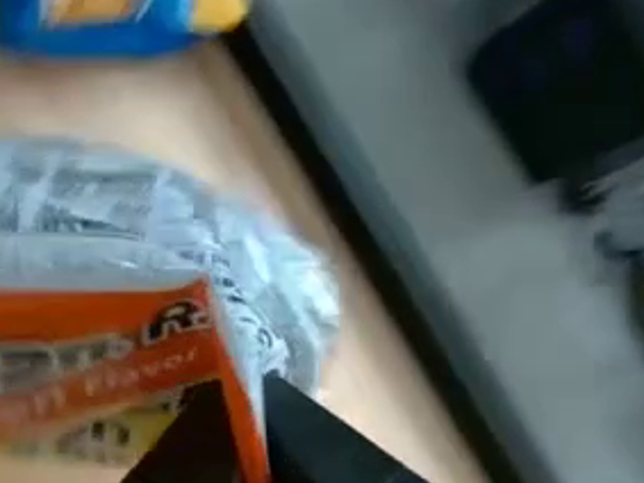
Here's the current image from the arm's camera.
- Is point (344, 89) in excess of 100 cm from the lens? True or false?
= true
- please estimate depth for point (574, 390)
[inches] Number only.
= 93.0
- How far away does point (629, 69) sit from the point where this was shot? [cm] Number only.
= 244.8
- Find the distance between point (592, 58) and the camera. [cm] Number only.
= 248.8
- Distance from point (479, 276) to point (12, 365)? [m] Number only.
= 2.179
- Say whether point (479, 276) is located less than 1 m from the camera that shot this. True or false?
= false
